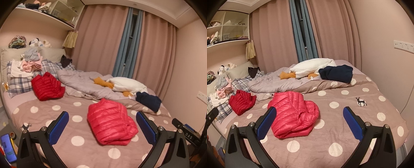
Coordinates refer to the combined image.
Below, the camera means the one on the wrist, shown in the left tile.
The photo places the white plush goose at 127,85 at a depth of nine hundred eighteen millimetres.
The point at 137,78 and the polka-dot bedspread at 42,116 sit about one thousand five hundred eight millimetres from each other.
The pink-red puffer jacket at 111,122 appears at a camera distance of three hundred ninety-three millimetres.
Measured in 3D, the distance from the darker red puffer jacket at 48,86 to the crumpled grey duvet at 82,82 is four hundred sixty-two millimetres.
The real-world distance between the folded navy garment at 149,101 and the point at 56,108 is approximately eight hundred fifty-seven millimetres.
